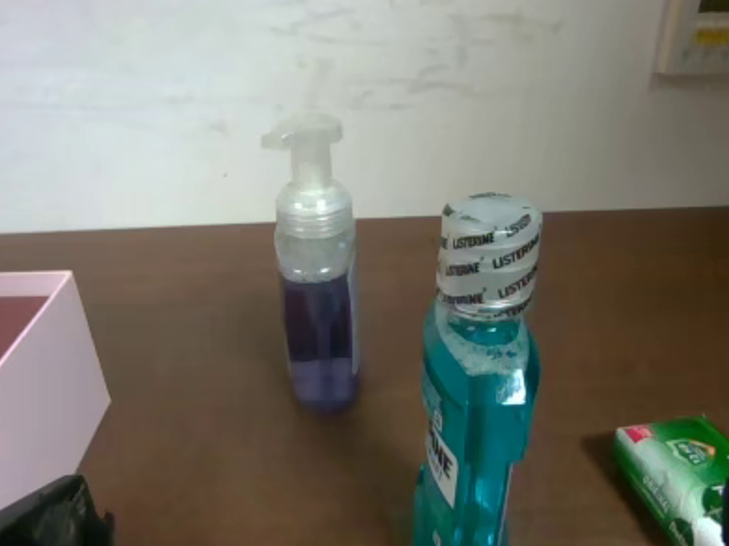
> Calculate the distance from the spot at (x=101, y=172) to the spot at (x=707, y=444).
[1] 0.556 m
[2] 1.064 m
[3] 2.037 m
1
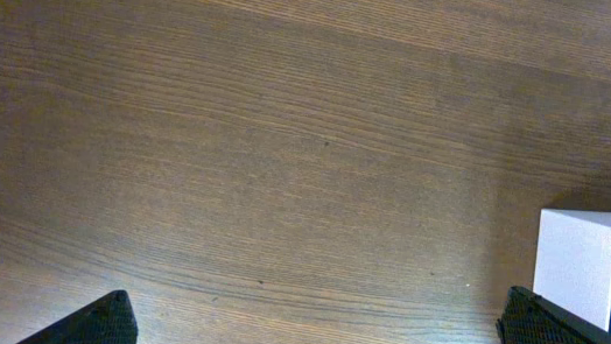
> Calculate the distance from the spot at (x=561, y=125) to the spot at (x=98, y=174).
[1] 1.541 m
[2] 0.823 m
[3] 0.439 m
3
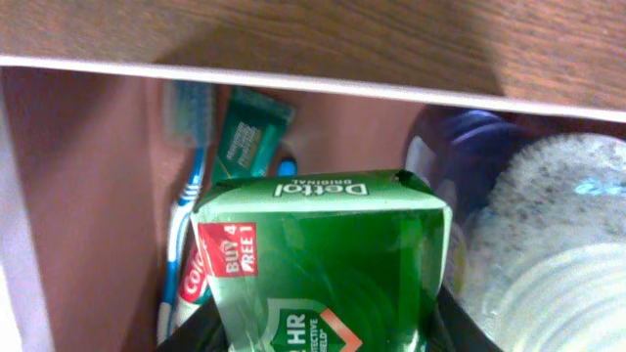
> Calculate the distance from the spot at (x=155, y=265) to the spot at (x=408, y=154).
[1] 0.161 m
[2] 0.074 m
1
